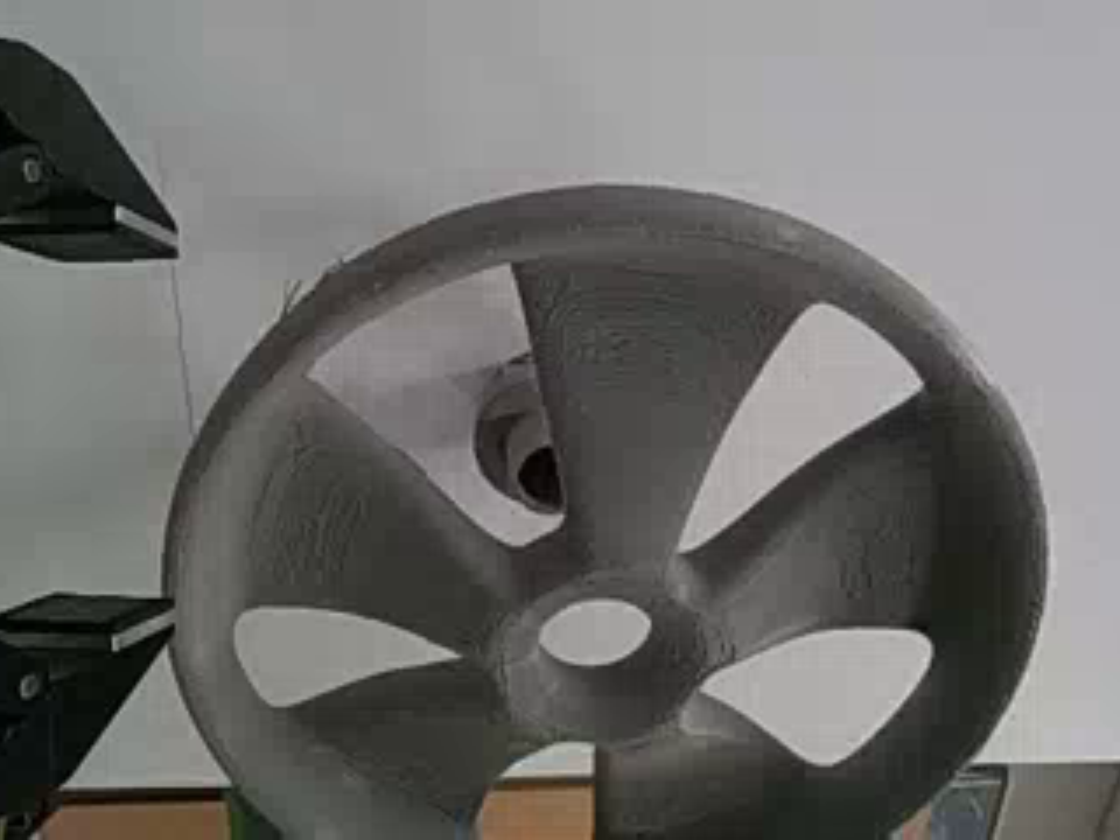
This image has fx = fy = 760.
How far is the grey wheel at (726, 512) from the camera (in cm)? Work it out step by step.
Real size ~ 26.2 cm
Edge pixels: (173, 512), (1041, 512)
Apparent size = 1041 - 173 = 868 px
Depth = focal length * real size / apparent size = 760 * 26.2 / 868 = 22.9 cm
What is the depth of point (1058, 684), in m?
0.535
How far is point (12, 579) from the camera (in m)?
0.467
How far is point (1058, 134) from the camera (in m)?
0.404
